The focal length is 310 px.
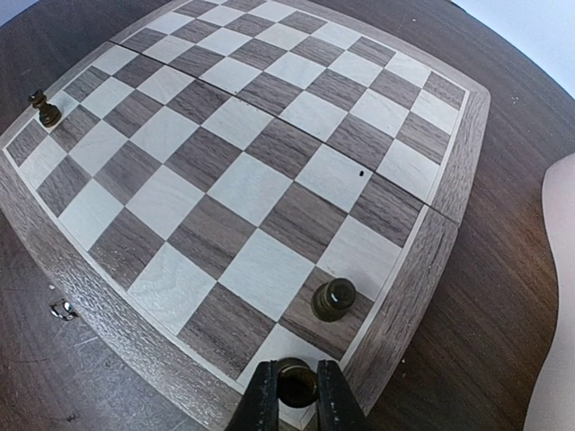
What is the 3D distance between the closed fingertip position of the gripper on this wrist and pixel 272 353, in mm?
23

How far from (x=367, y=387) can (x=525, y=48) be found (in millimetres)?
483

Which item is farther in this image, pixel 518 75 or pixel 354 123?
pixel 518 75

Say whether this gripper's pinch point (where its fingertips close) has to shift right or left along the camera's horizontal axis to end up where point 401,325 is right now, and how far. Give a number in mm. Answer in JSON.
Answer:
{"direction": "right", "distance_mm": 46}

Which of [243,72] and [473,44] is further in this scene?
[473,44]

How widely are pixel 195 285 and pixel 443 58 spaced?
296 mm

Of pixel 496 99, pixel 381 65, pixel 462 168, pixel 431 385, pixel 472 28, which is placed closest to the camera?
pixel 431 385

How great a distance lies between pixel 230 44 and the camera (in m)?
0.19

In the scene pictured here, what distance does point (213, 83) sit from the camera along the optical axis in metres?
0.17

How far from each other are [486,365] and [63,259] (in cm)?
23.6

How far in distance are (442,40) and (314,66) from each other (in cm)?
19.4

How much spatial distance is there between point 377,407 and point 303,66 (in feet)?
0.67

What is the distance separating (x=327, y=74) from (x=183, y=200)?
12.0cm

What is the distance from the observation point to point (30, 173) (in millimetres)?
139

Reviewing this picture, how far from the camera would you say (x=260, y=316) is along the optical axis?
0.12 m

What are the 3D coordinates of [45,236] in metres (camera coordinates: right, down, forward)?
(-0.131, 0.013, 0.125)

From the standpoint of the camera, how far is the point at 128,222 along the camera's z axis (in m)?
0.13

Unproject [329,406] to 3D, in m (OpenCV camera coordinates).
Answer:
(0.009, 0.047, 0.064)

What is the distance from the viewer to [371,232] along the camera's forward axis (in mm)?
138

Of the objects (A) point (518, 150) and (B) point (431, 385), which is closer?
(B) point (431, 385)

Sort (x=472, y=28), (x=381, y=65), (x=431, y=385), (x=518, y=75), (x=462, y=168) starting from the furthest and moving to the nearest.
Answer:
(x=472, y=28) > (x=518, y=75) > (x=381, y=65) > (x=462, y=168) > (x=431, y=385)

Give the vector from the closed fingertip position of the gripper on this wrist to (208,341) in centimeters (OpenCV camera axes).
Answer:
(-3.5, -0.2, 2.1)

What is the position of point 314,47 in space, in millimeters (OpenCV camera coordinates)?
(16, -119, 197)

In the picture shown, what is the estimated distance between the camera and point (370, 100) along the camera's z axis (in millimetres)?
176

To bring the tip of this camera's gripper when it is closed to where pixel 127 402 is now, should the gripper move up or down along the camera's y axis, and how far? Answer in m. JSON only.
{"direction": "down", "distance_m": 0.040}

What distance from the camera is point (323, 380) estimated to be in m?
0.08

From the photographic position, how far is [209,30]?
0.656 ft
